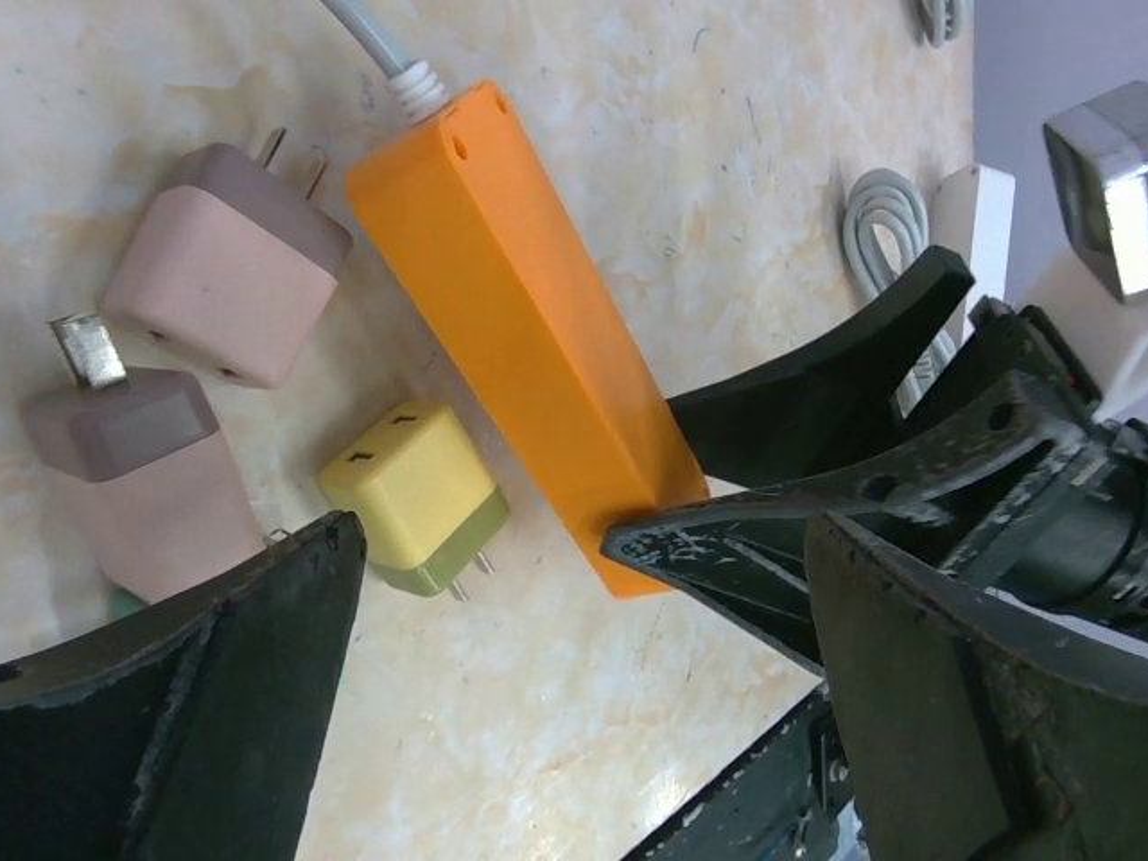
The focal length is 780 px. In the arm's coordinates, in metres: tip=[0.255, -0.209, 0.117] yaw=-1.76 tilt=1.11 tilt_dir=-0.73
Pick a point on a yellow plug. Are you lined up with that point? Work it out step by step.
Yellow plug: at (415, 494)
Going straight down, the gripper lands at: (323, 499)
Gap right in the image ≈ 0.018 m
Gap up in the image ≈ 0.002 m
Image right, in the arm's axes = (cos(yaw), sin(yaw)) = (cos(-1.76), sin(-1.76)) = (-0.188, -0.982)
Image up, in the arm's axes = (-sin(yaw), cos(yaw)) = (0.982, -0.188)
Move = gap right × image right + gap up × image up = 0.018 × (-0.188, -0.982) + 0.002 × (0.982, -0.188) = (-0.001, -0.018) m
New position = tip + move = (0.255, -0.209) + (-0.001, -0.018) = (0.254, -0.227) m
Distance to move = √((-0.001)² + (-0.018)²) = 0.018 m
Lined up (within 0.02 m)? 0.018 < 0.02, so yes
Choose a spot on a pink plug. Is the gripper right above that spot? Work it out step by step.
Pink plug: at (225, 289)
Going straight down, the gripper lands at: (323, 499)
Gap right in the image ≈ -0.037 m
Gap up in the image ≈ 0.051 m
Image right, in the arm's axes = (cos(yaw), sin(yaw)) = (cos(-1.76), sin(-1.76)) = (-0.188, -0.982)
Image up, in the arm's axes = (-sin(yaw), cos(yaw)) = (0.982, -0.188)
Move = gap right × image right + gap up × image up = -0.037 × (-0.188, -0.982) + 0.051 × (0.982, -0.188) = (0.057, 0.027) m
New position = tip + move = (0.255, -0.209) + (0.057, 0.027) = (0.312, -0.182) m
Distance to move = √(0.057² + 0.027²) = 0.063 m
Lined up (within 0.02 m)? 0.063 ≥ 0.02, so no
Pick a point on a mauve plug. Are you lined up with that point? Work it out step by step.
Mauve plug: at (151, 474)
Going straight down, the gripper lands at: (323, 499)
Gap right in the image ≈ -0.056 m
Gap up in the image ≈ 0.011 m
Image right, in the arm's axes = (cos(yaw), sin(yaw)) = (cos(-1.76), sin(-1.76)) = (-0.188, -0.982)
Image up, in the arm's axes = (-sin(yaw), cos(yaw)) = (0.982, -0.188)
Move = gap right × image right + gap up × image up = -0.056 × (-0.188, -0.982) + 0.011 × (0.982, -0.188) = (0.021, 0.053) m
New position = tip + move = (0.255, -0.209) + (0.021, 0.053) = (0.276, -0.156) m
Distance to move = √(0.021² + 0.053²) = 0.057 m
Lined up (within 0.02 m)? 0.057 ≥ 0.02, so no
